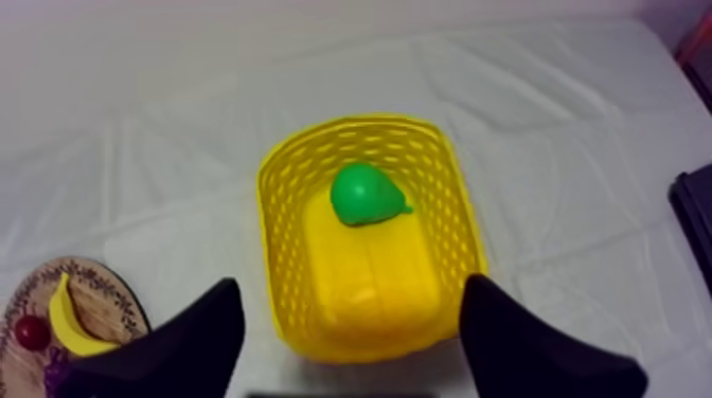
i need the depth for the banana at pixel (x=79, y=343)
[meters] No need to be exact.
Roughly 0.36 meters.

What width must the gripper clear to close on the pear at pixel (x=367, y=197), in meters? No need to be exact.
I'd estimate 0.06 meters.

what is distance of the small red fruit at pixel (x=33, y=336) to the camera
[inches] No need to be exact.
Somewhere near 14 inches.

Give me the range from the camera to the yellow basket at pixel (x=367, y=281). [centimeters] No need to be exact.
I'd say 42 centimeters.

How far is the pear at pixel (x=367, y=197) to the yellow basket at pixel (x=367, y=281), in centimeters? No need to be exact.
Estimated: 9 centimeters.

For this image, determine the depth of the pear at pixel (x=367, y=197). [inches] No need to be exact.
It's about 16 inches away.

